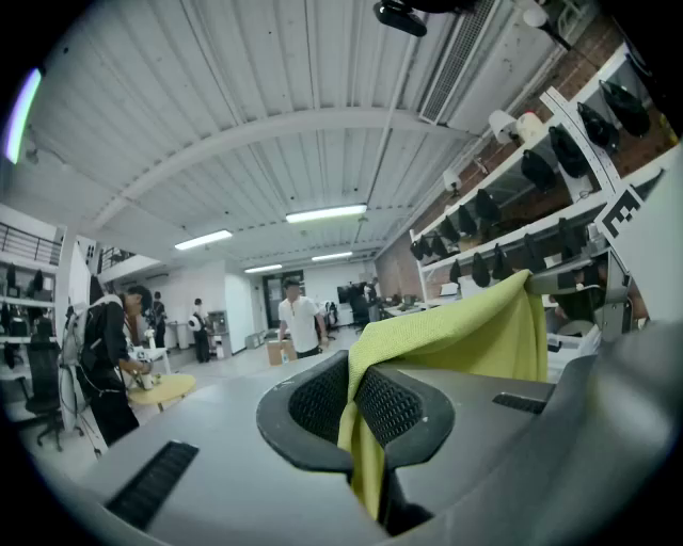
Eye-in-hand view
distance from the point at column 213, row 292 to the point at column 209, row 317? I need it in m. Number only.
0.70
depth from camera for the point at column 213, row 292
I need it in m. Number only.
3.81
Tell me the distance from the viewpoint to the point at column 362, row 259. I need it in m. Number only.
5.72
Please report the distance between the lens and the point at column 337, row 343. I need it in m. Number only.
4.06
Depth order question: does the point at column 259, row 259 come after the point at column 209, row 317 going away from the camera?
yes
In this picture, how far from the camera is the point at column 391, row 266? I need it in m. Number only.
4.80
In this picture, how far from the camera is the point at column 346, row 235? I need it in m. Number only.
4.30
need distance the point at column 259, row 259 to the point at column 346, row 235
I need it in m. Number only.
2.87
